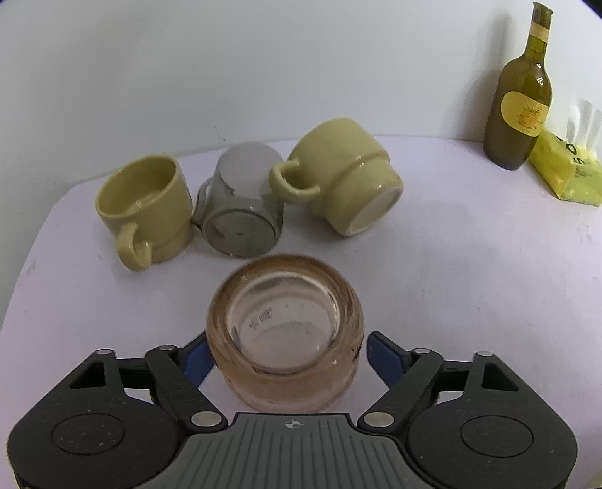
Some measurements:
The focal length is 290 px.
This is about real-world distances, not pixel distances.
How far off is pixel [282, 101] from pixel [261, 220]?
My estimate is 20.3 centimeters.
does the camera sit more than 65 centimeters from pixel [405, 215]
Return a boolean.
False
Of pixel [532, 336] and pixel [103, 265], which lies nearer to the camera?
The nearer one is pixel [532, 336].
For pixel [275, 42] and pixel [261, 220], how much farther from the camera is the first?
4.9 centimeters farther.
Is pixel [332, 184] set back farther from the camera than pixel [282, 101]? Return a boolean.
False
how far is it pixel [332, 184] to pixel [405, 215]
Around 10.4 centimeters.
